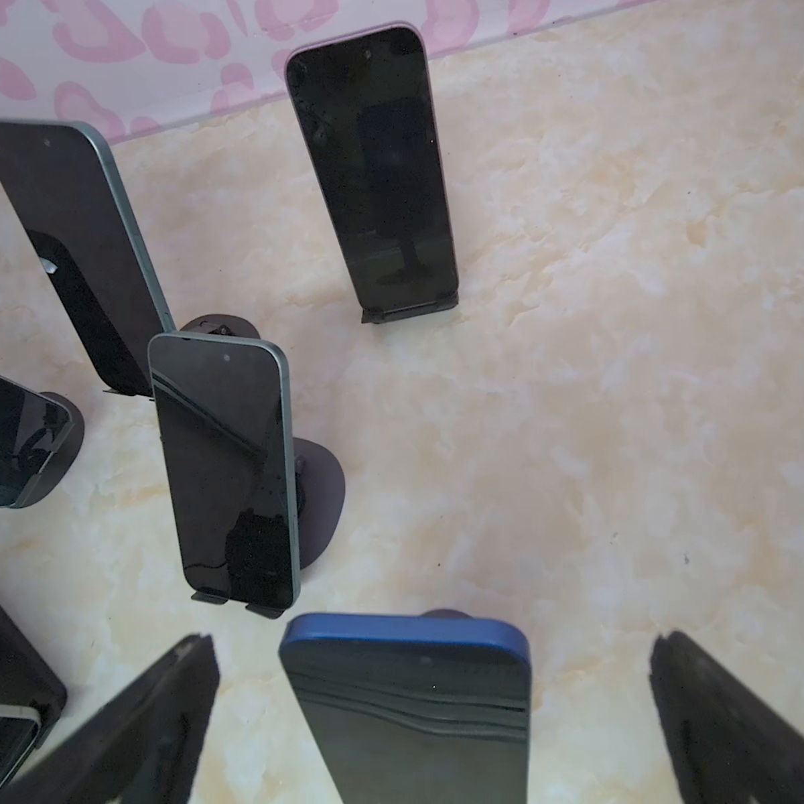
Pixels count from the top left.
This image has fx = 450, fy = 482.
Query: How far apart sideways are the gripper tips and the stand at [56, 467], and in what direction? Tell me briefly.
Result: Roughly 10.9 inches to the left for the stand at [56, 467].
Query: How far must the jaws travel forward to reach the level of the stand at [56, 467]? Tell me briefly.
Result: The stand at [56, 467]: 8.7 inches.
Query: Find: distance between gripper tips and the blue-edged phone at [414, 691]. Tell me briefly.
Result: 1.7 inches, roughly.
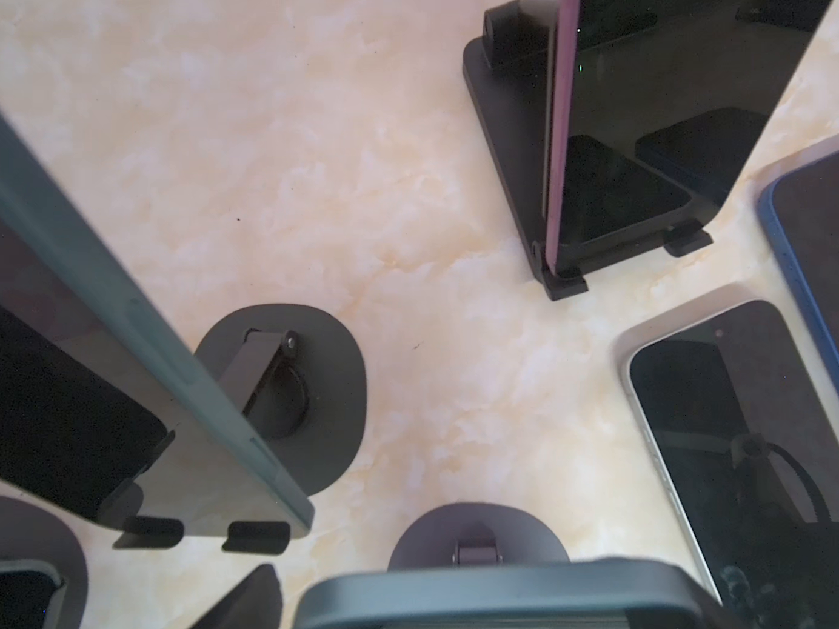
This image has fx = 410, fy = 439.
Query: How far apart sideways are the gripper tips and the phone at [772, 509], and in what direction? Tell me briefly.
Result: Roughly 5.1 inches to the right for the phone at [772, 509].
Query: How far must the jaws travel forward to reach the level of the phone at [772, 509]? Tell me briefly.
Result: The phone at [772, 509]: 2.3 inches.
